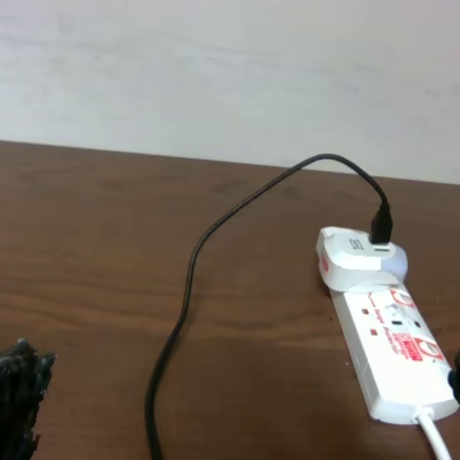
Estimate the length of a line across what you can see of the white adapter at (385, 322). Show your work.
Physical span ≈ 15.7 cm
Edge pixels: (353, 230), (422, 425)
Span in pixels = √((422 − 353)² + (425 − 230)²) = 207 px
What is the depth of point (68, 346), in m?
0.303
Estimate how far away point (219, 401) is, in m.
0.277
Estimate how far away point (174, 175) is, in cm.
56.2
